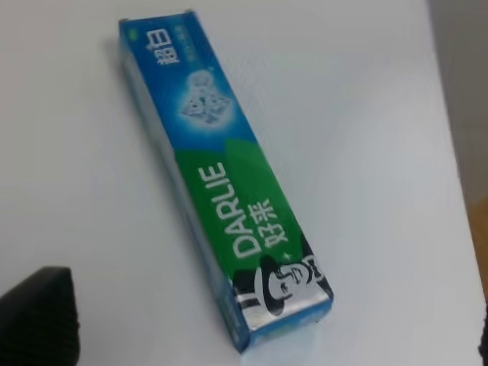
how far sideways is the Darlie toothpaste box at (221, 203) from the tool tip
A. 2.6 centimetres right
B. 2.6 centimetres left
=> B
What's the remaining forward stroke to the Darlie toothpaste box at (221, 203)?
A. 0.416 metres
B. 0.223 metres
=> B
